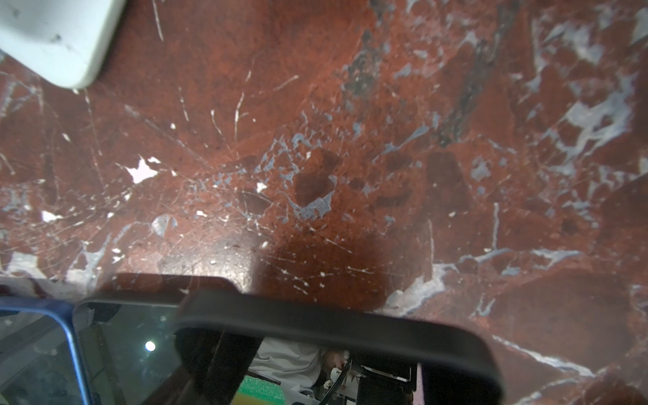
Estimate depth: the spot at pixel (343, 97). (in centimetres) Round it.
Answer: 9
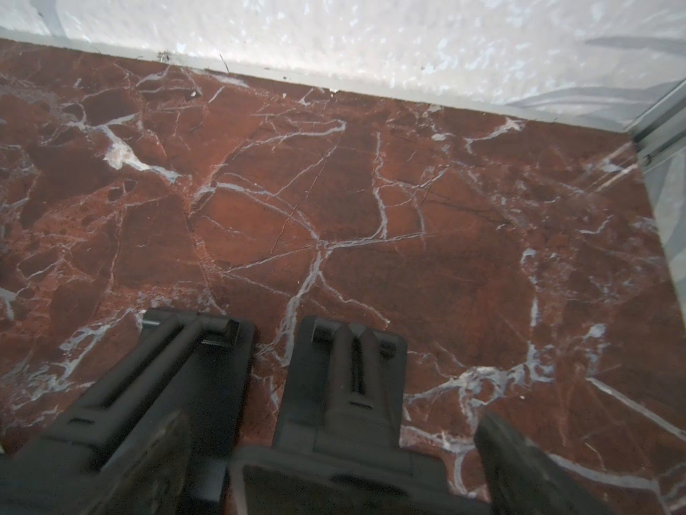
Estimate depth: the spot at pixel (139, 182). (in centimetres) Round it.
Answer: 22
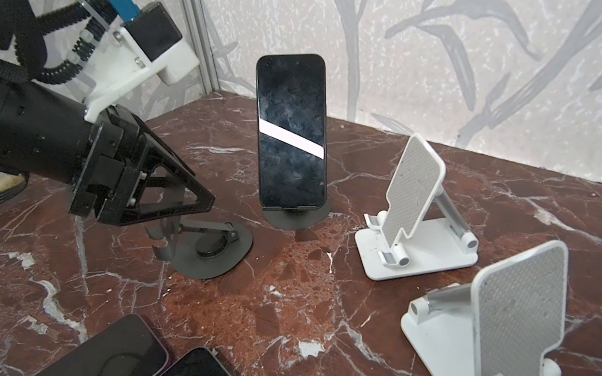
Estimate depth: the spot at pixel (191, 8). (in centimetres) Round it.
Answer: 75
